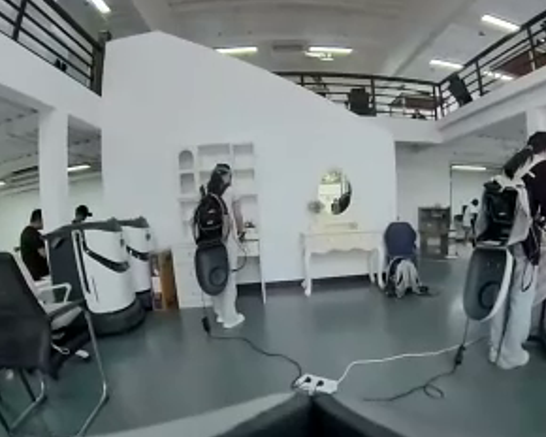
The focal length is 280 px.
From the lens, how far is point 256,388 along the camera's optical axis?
1.52m

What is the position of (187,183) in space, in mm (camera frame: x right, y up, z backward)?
(-1080, 447, -3596)

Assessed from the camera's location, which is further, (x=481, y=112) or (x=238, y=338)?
(x=481, y=112)

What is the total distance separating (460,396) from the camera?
1139 mm

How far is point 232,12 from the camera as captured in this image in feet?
20.95

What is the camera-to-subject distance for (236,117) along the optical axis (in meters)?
3.64

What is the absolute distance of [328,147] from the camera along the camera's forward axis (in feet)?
12.27

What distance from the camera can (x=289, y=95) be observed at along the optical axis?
3720 millimetres

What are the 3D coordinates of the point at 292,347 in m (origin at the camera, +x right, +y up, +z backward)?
(0.134, -0.976, -2.016)

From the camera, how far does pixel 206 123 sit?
361.6cm

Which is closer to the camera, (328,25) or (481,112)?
(481,112)

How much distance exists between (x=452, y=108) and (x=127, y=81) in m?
6.28

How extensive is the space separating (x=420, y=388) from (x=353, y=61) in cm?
921.3

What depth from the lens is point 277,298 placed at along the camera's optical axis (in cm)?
330.0

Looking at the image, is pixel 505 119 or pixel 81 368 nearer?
pixel 81 368

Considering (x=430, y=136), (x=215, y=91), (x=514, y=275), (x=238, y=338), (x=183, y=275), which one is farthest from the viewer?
(x=430, y=136)

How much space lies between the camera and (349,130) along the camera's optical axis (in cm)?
379.5

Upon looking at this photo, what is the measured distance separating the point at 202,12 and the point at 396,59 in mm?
5312

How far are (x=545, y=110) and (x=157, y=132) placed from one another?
5218 mm

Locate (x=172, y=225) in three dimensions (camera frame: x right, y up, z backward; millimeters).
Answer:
(-1281, -68, -3589)

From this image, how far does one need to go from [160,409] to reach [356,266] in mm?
3089

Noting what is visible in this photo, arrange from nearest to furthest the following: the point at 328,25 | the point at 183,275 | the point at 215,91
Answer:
the point at 183,275 < the point at 215,91 < the point at 328,25

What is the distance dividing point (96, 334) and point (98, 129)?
2651mm
